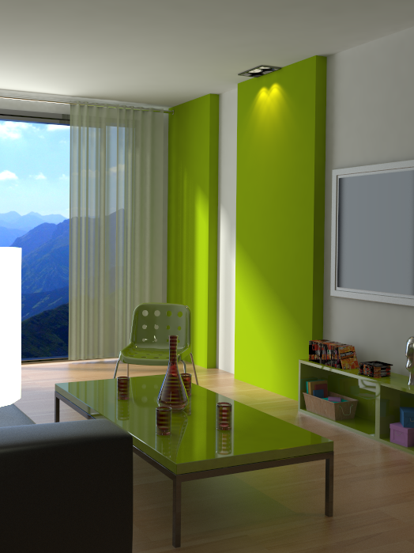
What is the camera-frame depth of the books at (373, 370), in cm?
458.7
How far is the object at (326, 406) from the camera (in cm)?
497.9
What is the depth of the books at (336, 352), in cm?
495.6
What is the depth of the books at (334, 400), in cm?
492.0
